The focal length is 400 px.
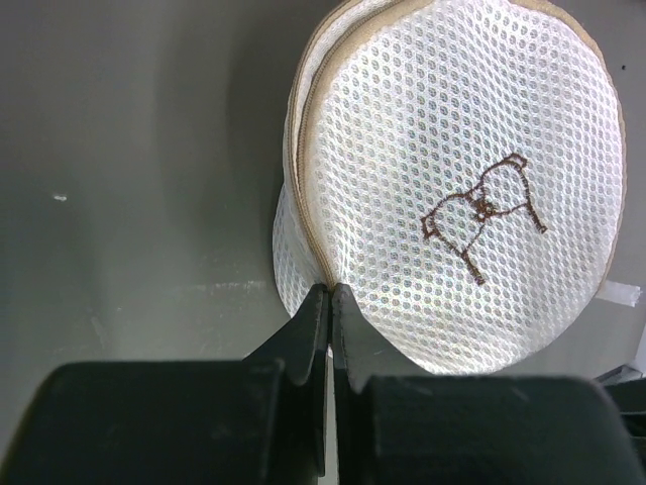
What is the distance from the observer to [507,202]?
0.175m

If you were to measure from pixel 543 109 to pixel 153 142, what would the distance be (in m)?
0.172

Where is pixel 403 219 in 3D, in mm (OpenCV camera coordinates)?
(31, -10, 162)

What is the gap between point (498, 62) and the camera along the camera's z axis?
0.165 metres

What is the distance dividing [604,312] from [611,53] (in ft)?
1.078

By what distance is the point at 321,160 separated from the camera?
14.6 centimetres

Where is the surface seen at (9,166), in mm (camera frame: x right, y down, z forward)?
(-116, -28, 142)

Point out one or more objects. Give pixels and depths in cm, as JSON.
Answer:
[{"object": "laundry bag", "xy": [464, 192], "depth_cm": 16.9}]

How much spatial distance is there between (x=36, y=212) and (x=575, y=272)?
0.780ft

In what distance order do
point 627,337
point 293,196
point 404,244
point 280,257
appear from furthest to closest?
point 627,337
point 280,257
point 404,244
point 293,196

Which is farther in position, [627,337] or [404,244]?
[627,337]

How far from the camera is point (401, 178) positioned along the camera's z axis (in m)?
0.160

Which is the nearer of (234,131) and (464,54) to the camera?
(464,54)

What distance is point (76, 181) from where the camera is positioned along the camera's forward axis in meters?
0.154

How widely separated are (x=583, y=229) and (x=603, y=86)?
0.066 metres

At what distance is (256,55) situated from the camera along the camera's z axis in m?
0.182

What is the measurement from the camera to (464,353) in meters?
0.174

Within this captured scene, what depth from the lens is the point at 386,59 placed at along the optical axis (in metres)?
0.151
